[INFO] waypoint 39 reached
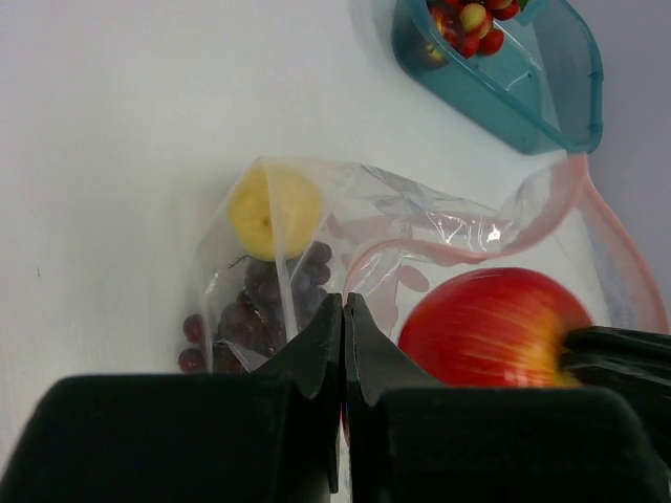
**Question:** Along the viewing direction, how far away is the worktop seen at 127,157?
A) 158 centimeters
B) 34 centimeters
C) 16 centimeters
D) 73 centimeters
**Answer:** B) 34 centimeters

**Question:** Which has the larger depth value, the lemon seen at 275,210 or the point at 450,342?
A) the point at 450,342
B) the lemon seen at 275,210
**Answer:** B) the lemon seen at 275,210

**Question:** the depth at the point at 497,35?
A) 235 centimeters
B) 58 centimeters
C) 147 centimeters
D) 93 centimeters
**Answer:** B) 58 centimeters

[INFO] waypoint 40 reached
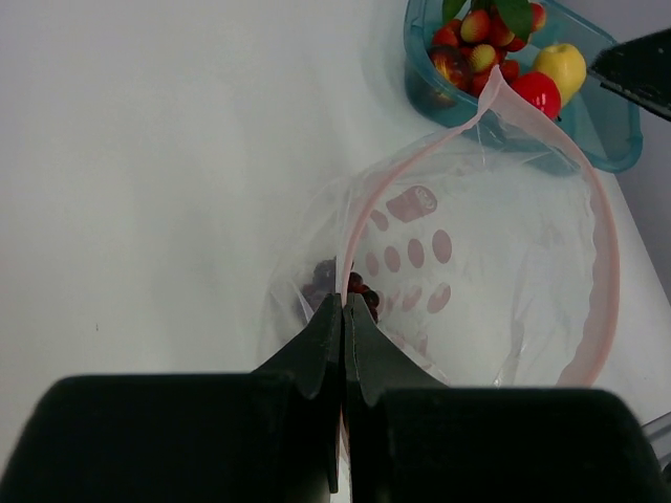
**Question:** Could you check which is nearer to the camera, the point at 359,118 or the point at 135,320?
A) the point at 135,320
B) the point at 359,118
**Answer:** A) the point at 135,320

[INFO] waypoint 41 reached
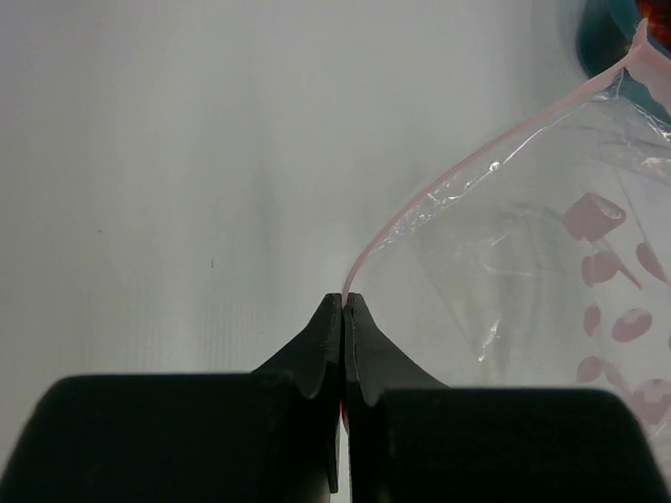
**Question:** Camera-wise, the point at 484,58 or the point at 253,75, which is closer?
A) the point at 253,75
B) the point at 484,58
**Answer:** A) the point at 253,75

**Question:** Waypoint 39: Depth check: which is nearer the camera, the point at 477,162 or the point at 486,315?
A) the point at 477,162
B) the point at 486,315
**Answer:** B) the point at 486,315

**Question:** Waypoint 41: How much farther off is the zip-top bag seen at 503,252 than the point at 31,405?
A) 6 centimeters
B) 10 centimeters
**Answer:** B) 10 centimeters

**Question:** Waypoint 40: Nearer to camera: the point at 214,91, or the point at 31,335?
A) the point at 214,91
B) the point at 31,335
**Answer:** B) the point at 31,335

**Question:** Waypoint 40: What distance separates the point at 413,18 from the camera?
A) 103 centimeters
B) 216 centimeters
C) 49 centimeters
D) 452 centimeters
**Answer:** C) 49 centimeters

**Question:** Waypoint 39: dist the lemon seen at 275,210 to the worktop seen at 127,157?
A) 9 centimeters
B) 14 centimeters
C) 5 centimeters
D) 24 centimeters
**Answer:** B) 14 centimeters

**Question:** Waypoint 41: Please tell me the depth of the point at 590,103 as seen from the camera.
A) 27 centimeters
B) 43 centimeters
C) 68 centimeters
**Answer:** B) 43 centimeters

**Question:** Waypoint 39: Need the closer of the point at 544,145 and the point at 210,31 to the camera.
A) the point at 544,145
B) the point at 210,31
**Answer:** B) the point at 210,31

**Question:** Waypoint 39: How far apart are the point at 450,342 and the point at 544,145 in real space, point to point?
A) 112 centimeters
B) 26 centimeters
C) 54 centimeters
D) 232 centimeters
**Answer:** C) 54 centimeters

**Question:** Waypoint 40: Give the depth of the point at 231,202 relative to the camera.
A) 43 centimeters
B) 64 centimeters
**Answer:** A) 43 centimeters

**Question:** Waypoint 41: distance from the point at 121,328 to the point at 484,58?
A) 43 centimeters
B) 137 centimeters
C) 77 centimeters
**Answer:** A) 43 centimeters

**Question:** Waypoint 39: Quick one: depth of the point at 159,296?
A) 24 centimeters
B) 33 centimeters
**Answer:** B) 33 centimeters

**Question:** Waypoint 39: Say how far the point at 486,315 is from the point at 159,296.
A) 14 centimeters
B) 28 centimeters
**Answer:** B) 28 centimeters

